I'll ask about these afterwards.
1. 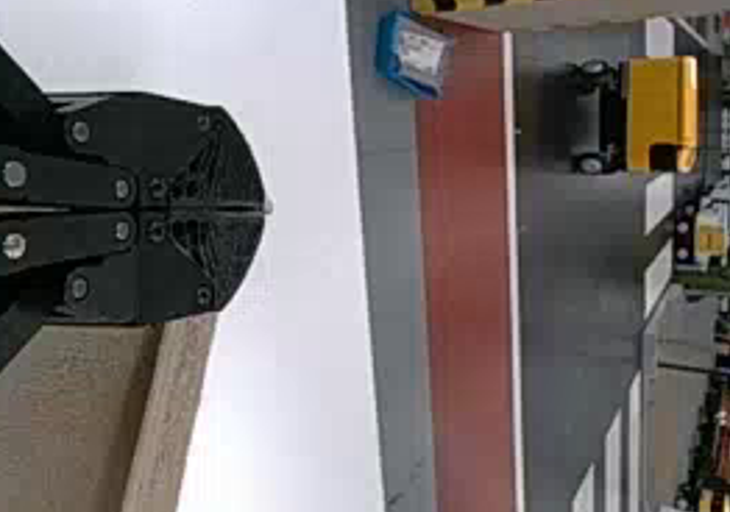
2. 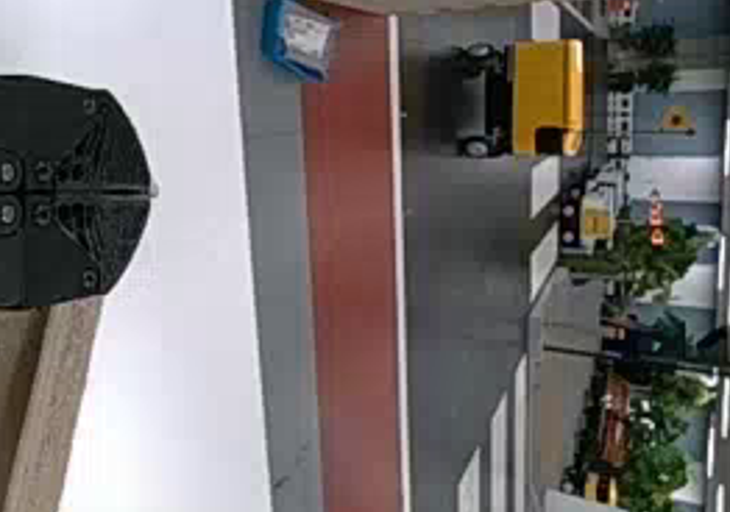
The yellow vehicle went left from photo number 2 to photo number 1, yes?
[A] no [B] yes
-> A
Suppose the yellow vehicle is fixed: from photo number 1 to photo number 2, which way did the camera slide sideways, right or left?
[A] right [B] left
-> A
